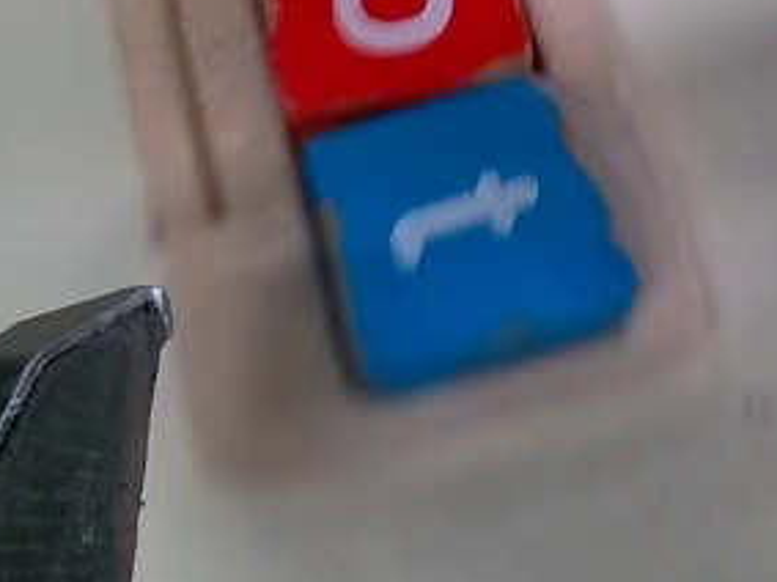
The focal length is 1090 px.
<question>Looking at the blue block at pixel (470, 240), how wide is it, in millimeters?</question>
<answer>The physical width of the blue block at pixel (470, 240) comes out to 30 millimeters.</answer>
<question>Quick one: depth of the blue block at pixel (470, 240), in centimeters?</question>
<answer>From the lens, the blue block at pixel (470, 240) is about 11.9 centimeters away.</answer>
